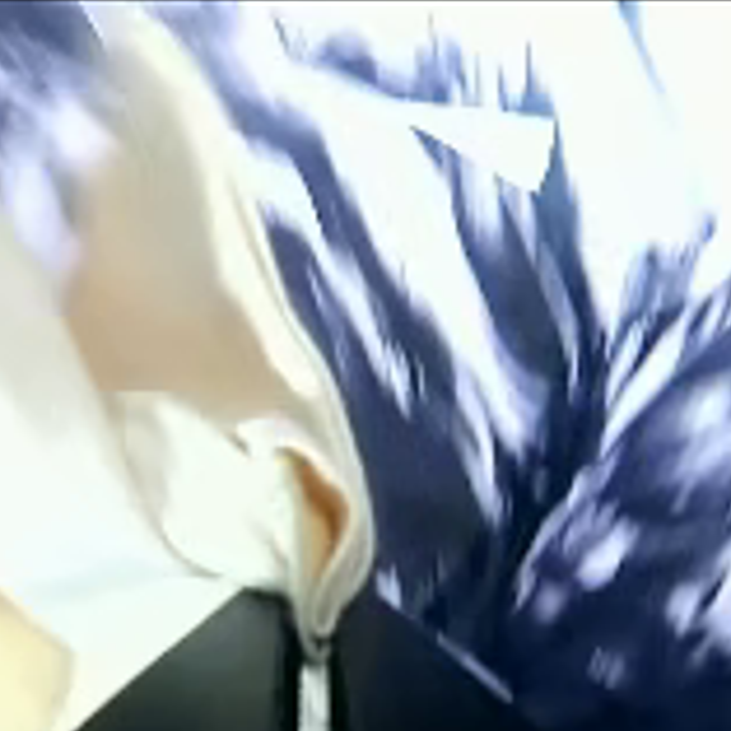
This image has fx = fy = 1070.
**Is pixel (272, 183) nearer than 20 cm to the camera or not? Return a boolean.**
False

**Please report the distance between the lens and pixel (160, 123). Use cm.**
From where the picture was taken, pixel (160, 123) is about 24.7 cm away.

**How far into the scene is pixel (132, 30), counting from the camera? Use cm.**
In this image, the depth of pixel (132, 30) is roughly 24.4 cm.

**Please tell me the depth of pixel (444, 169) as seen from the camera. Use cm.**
Pixel (444, 169) appears at a camera distance of 23.2 cm.

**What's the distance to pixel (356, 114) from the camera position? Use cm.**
Pixel (356, 114) is at a depth of 23.3 cm.

